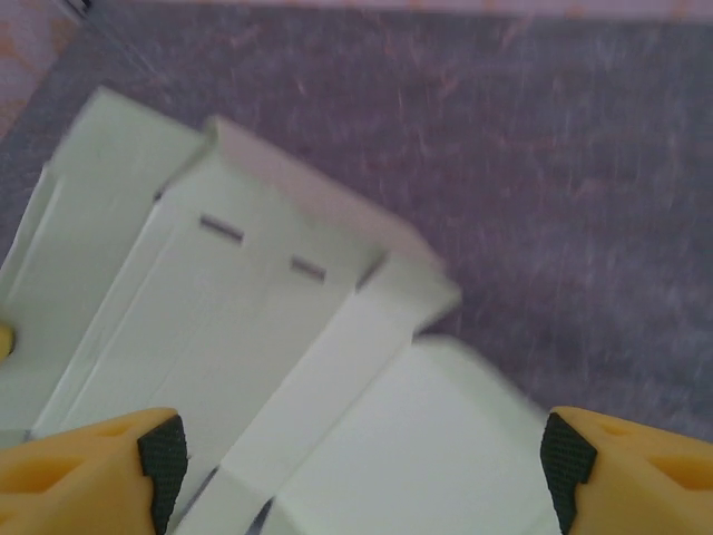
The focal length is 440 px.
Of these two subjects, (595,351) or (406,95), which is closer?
(595,351)

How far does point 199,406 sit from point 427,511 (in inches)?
5.25

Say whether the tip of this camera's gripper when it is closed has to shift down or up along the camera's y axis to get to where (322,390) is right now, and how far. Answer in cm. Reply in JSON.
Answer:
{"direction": "down", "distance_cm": 3.6}

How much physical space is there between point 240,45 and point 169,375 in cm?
37.4

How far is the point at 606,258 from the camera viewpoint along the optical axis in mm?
277

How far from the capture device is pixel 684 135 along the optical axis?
11.43 inches

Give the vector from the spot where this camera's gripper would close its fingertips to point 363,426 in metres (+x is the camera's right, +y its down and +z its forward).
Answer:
(0.001, 0.057, 0.154)

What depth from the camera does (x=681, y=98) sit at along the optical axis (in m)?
0.300

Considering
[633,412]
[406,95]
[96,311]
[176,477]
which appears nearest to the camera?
[176,477]

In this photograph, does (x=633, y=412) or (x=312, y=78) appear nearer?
(x=633, y=412)

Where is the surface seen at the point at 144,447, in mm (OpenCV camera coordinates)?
(-39, 33, 77)

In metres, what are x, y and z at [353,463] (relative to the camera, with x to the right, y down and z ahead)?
(-0.004, 0.116, 0.252)

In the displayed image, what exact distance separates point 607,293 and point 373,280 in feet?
0.513

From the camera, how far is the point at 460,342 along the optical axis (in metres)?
0.284

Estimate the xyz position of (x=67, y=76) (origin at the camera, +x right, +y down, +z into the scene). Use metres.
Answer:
(-0.359, -0.229, 0.528)

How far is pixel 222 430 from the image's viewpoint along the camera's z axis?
0.247 m

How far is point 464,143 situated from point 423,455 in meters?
0.227

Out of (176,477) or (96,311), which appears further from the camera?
(96,311)

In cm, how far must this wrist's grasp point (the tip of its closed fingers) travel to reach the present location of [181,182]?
12.3

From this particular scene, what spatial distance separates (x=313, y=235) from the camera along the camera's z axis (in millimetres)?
197

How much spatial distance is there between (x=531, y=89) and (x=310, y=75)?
0.200 m

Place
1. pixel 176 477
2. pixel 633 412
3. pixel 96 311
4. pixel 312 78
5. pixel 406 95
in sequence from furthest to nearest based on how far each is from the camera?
pixel 312 78 → pixel 406 95 → pixel 633 412 → pixel 96 311 → pixel 176 477

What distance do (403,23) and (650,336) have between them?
0.328m

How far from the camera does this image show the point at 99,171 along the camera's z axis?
159 millimetres

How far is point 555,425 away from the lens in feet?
0.287

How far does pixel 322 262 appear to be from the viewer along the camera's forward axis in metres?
0.206

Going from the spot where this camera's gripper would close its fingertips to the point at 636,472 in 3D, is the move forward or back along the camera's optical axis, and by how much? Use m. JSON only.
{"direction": "back", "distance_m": 0.030}
